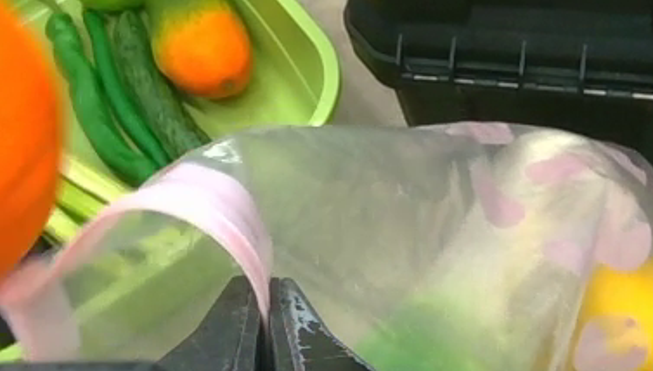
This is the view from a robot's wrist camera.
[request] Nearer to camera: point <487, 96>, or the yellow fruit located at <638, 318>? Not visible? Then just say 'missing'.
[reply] The yellow fruit located at <638, 318> is closer to the camera.
